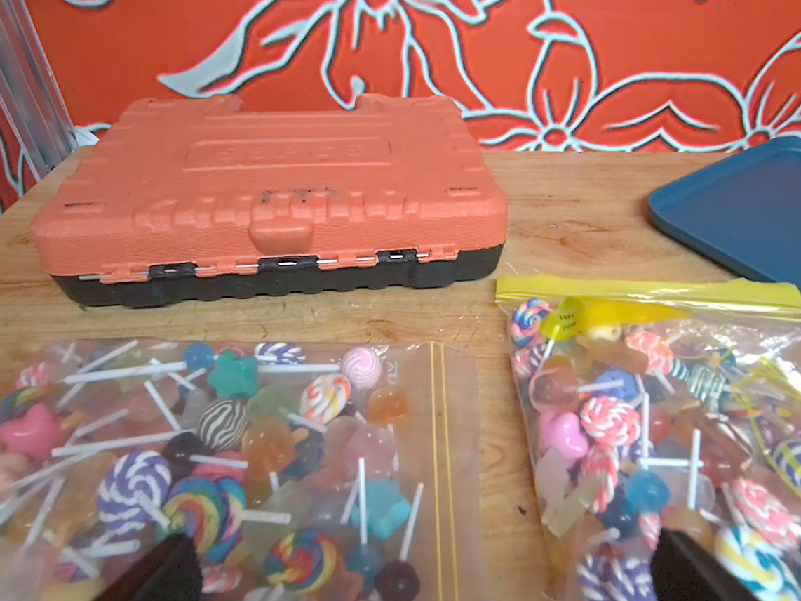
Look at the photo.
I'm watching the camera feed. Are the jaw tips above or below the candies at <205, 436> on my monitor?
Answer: Below
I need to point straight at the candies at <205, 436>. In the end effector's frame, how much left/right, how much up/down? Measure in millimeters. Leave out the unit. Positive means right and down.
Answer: [-89, 51]
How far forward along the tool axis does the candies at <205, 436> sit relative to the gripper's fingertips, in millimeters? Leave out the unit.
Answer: 86
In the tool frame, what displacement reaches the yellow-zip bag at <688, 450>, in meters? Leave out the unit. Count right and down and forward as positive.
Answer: [0.107, 0.051, 0.079]
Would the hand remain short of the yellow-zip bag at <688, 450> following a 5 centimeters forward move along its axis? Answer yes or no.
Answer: Yes
